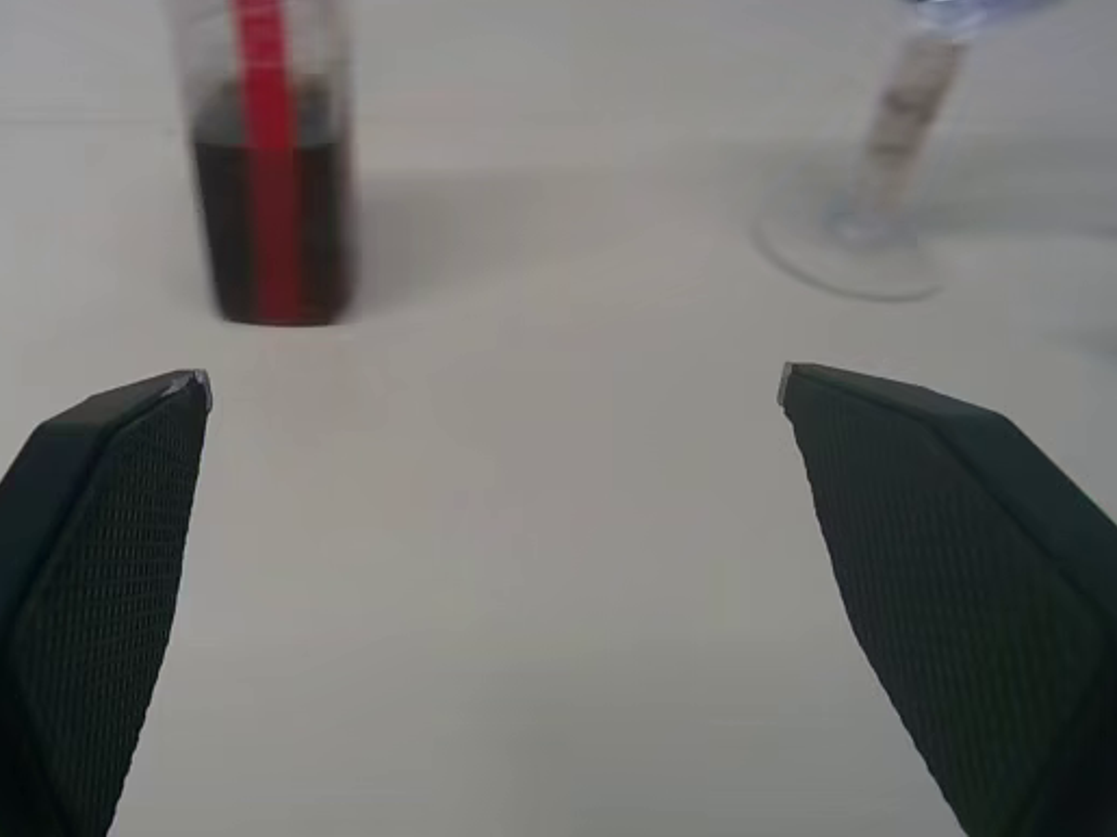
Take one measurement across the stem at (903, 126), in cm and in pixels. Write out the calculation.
Real size ≈ 1.7 cm
Edge pixels: (876, 115), (926, 136)
Apparent size = √((926 − 876)² + (136 − 115)²) = 54 px
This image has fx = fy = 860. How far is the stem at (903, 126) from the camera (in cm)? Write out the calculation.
Distance = focal length × real size / apparent size = 860 × 1.7 / 54 = 27.1 cm
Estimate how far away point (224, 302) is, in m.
0.27
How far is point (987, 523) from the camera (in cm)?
6.7
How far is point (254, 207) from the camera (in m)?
0.25
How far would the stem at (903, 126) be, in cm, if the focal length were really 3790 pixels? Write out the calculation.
Distance = focal length × real size / apparent size = 3790 × 1.7 / 54 = 119.3 cm
